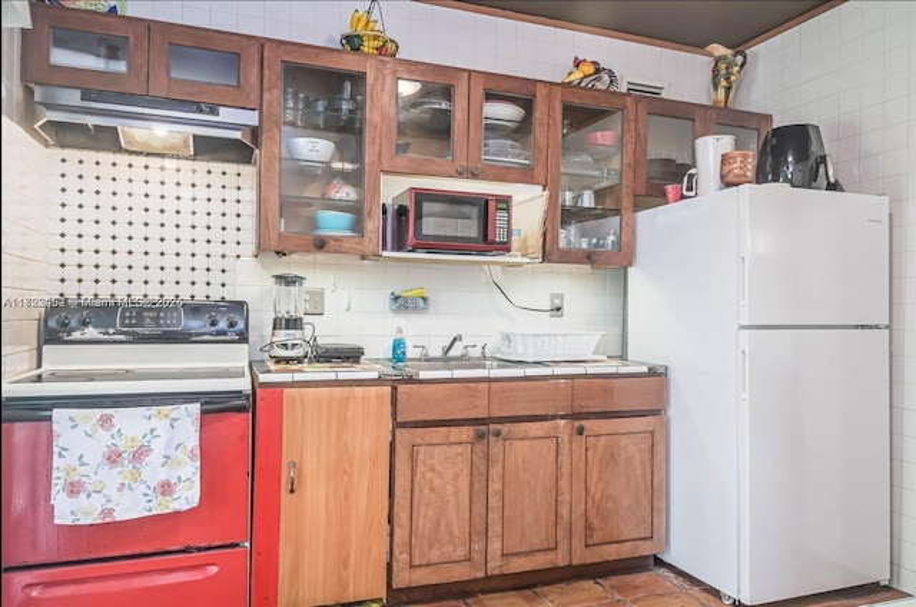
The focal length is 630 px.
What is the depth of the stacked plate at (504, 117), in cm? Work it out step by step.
Edge pixels: (483, 114), (526, 115)
Actual size: about 18.8 cm
Size in pixels = sqrt((526 - 483)^2 + (115 - 114)^2) = 43 px
Distance from the camera = focal length * actual size / size in pixels = 630 * 18.8 / 43 = 275.4 cm
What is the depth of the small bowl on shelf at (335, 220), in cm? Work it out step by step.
Edge pixels: (314, 219), (356, 221)
Actual size: about 16.4 cm
Size in pixels = sqrt((356 - 314)^2 + (221 - 219)^2) = 42 px
Distance from the camera = focal length * actual size / size in pixels = 630 * 16.4 / 42 = 246.0 cm
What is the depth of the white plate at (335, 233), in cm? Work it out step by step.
Edge pixels: (313, 232), (358, 233)
Actual size: about 17.8 cm
Size in pixels = sqrt((358 - 313)^2 + (233 - 232)^2) = 45 px
Distance from the camera = focal length * actual size / size in pixels = 630 * 17.8 / 45 = 249.2 cm
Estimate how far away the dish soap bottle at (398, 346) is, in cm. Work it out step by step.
Edge pixels: (399, 326), (398, 365)
Actual size: about 17.6 cm
Size in pixels = sqrt((399 - 398)^2 + (365 - 326)^2) = 39 px
Distance from the camera = focal length * actual size / size in pixels = 630 * 17.6 / 39 = 284.3 cm
